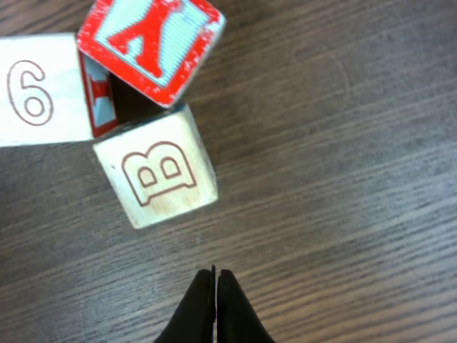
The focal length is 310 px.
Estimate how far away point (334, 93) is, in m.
0.118
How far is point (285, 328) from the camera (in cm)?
15.0
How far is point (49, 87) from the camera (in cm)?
8.5
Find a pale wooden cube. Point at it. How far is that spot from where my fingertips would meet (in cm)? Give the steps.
Where the fingertips would meet: pixel (215, 284), depth ≈ 9.5 cm
Pale wooden cube: pixel (154, 157), depth ≈ 9.2 cm
Ahead = object depth - fingertip depth = 9.2 - 9.5 = -0.3 cm
Right of the fingertips ≈ -1.8 cm
Down from the fingertips ≈ -3.9 cm
Distance = sqrt(ahead^2 + right^2 + down^2) = sqrt((-0.3)^2 + (-1.8)^2 + (-3.9)^2) = 4.3 cm
